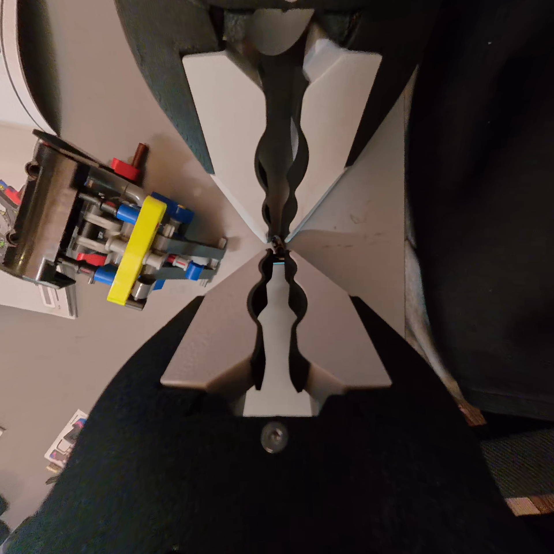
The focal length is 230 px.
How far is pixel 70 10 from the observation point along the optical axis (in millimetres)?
135

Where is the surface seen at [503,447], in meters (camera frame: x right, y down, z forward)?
(0.237, 0.178, 0.243)

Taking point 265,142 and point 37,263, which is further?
point 265,142

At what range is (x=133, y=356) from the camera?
7.2cm

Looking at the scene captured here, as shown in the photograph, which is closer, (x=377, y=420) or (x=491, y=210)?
(x=377, y=420)

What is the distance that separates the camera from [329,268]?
169 mm

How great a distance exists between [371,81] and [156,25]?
6.9 centimetres

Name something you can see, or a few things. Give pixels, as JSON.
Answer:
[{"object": "thin black pin", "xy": [278, 246]}]

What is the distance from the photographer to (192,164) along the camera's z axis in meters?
0.155

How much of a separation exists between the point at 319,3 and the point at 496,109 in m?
0.139

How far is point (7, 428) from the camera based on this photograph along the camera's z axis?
0.234 m

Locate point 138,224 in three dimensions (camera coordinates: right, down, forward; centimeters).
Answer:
(-6.3, -2.4, 10.6)

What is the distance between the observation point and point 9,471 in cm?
25.2

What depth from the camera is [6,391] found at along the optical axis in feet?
0.722

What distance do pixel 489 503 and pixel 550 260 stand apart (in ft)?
0.496

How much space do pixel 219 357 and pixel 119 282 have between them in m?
0.074

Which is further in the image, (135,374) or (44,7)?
(44,7)

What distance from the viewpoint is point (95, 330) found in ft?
0.643
